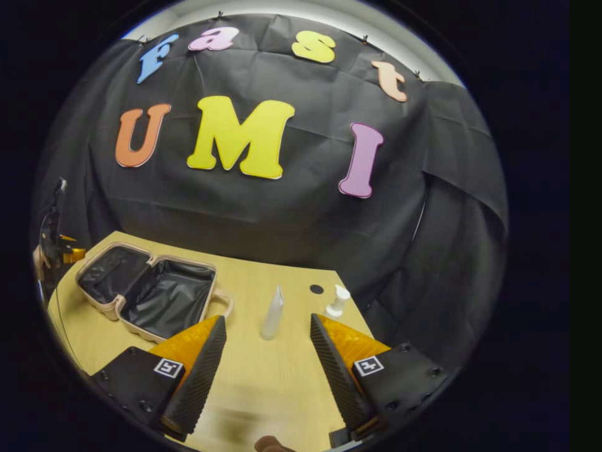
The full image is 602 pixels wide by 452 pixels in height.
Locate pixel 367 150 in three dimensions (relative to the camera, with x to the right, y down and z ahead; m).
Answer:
(0.274, -0.343, 0.749)

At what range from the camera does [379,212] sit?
0.889 meters

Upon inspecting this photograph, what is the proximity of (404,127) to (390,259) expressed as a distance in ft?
2.433

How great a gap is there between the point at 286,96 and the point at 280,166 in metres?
0.322

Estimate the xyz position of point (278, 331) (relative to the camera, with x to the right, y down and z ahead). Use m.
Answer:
(-0.051, 0.327, 0.499)

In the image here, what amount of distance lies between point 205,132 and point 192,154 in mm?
109

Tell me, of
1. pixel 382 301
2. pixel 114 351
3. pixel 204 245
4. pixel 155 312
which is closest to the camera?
pixel 114 351

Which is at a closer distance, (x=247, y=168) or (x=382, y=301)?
(x=247, y=168)

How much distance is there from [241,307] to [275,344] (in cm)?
17.4

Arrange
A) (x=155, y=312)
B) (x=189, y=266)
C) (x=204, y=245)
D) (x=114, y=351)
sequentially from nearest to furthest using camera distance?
1. (x=114, y=351)
2. (x=155, y=312)
3. (x=189, y=266)
4. (x=204, y=245)

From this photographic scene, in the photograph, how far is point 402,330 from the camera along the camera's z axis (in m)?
0.916

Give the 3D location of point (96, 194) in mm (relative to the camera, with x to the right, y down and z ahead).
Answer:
(-977, -217, 616)

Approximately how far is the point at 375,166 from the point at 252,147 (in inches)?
19.51

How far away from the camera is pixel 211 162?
680 mm

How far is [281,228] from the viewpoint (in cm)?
80.6

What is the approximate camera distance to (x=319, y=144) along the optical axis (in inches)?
28.07

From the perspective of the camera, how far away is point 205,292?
1.651 ft

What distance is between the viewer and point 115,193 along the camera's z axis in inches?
24.97

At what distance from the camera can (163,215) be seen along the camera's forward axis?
27.93 inches

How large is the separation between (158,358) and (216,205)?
2.435 feet

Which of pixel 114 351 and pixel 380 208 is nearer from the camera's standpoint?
pixel 114 351

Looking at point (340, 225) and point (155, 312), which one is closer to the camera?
point (155, 312)

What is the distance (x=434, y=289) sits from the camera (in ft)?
2.795
